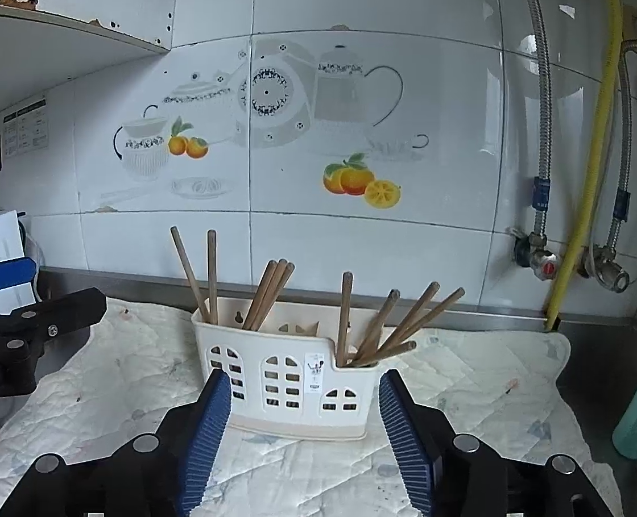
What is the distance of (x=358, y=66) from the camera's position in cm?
39.5

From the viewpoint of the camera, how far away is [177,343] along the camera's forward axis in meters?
0.505

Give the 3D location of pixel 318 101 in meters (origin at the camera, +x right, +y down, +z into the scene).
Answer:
(0.002, -0.200, 0.416)

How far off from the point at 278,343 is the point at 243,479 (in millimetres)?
151

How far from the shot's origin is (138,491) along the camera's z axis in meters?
0.054

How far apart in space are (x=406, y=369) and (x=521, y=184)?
0.302 m

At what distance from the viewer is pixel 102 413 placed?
35.8 cm

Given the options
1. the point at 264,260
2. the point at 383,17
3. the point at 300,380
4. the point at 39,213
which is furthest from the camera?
the point at 39,213

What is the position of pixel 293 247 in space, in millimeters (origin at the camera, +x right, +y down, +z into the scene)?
(-34, -15, 481)

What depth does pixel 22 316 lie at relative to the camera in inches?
4.16

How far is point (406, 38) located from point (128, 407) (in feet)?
1.957

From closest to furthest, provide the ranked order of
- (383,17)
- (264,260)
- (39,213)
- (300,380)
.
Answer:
(300,380) → (383,17) → (264,260) → (39,213)

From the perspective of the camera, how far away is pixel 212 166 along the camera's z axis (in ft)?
1.510

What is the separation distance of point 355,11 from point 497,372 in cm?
53.4

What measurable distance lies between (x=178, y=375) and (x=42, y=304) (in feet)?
1.227

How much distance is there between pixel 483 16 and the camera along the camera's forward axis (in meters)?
0.343

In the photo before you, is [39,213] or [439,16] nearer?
[439,16]

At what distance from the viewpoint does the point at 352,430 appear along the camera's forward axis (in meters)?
0.364

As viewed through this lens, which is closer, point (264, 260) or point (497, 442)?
point (497, 442)

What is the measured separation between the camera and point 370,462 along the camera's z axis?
0.330m

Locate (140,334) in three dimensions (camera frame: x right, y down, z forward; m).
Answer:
(-0.292, 0.122, 0.514)

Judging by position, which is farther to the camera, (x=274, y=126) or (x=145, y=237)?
(x=145, y=237)

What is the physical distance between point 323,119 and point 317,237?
15.7cm
